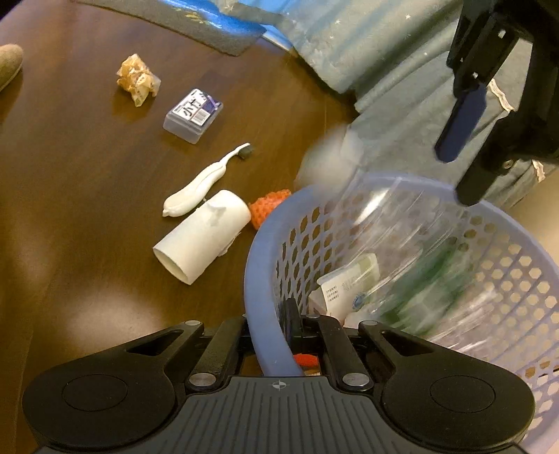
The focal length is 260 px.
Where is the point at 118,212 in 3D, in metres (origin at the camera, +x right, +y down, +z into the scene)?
(-0.156, -0.020, 0.215)

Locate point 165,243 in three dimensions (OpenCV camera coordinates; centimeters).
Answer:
(-9.7, 0.9, 20.4)

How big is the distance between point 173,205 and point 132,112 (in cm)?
16.0

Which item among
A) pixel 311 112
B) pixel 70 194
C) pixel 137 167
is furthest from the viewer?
pixel 311 112

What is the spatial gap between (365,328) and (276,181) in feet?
0.923

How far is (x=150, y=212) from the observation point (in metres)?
0.233

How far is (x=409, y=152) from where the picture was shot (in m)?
0.411

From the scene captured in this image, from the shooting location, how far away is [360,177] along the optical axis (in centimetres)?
16.0

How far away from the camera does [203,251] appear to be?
21.5 cm

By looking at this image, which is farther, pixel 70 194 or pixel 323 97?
pixel 323 97

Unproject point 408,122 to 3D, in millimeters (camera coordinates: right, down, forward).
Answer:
(230, -199, 387)

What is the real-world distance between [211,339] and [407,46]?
68.0cm

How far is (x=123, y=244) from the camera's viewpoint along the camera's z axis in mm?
207

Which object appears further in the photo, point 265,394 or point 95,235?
point 95,235

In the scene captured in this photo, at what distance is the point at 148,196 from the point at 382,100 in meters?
0.496

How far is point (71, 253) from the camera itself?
17.5 cm

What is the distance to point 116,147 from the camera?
0.238 m

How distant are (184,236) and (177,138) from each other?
0.148 m

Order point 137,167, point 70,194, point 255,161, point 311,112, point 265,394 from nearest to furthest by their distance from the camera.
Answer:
point 265,394 < point 70,194 < point 137,167 < point 255,161 < point 311,112

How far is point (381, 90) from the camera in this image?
1.613 feet

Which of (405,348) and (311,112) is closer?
(405,348)

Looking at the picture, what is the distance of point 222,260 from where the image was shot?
0.253m

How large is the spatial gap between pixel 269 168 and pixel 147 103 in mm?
197
